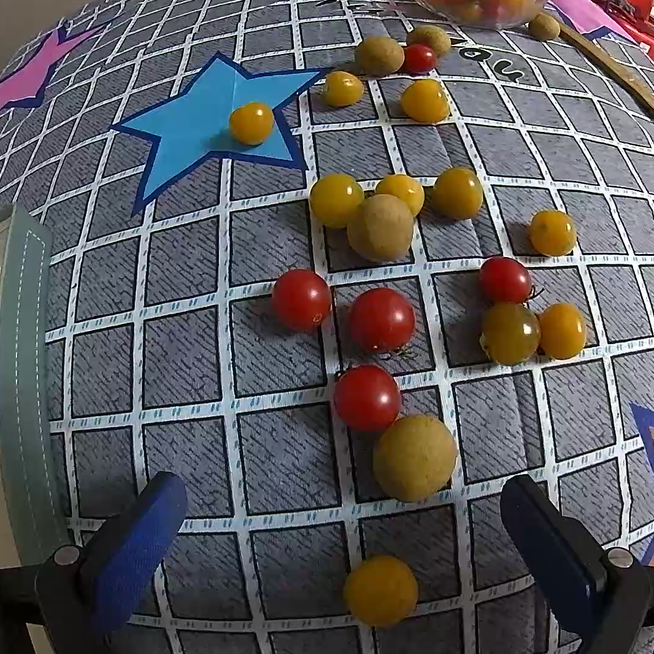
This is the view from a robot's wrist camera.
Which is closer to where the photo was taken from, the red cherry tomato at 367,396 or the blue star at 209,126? Looks like the red cherry tomato.
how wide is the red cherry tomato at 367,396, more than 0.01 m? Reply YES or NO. YES
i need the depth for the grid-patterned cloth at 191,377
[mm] That's 131 mm.
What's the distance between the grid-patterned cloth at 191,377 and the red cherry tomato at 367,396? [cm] approx 6.5 cm
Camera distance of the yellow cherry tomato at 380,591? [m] About 0.103 m from the camera.
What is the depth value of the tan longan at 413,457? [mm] Its depth is about 109 mm.
